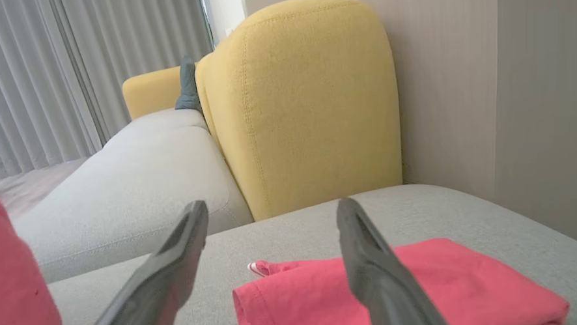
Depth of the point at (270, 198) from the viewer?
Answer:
Roughly 59.9 cm.
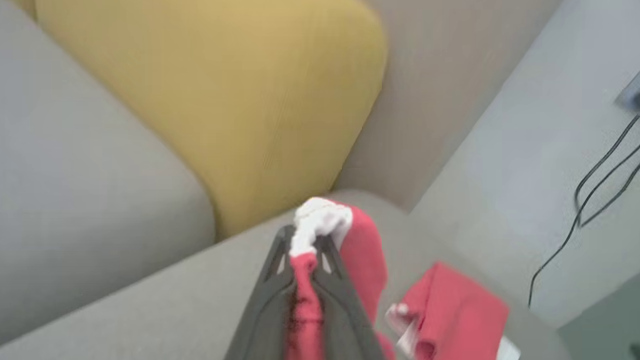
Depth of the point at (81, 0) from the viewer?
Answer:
Roughly 74.2 cm.
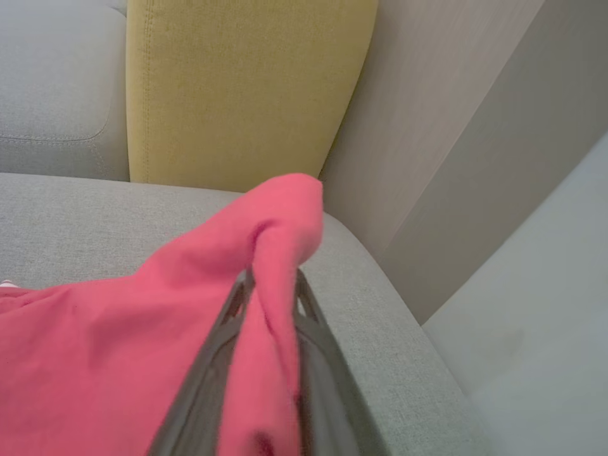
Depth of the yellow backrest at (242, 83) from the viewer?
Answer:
Roughly 39.9 cm.
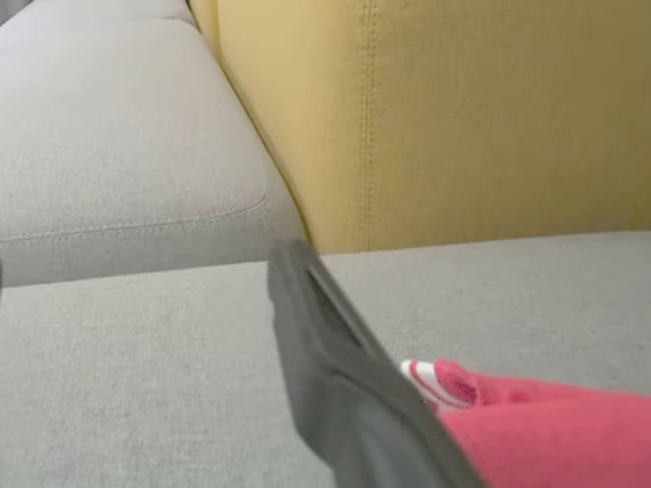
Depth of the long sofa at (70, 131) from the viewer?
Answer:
Roughly 71.8 cm.
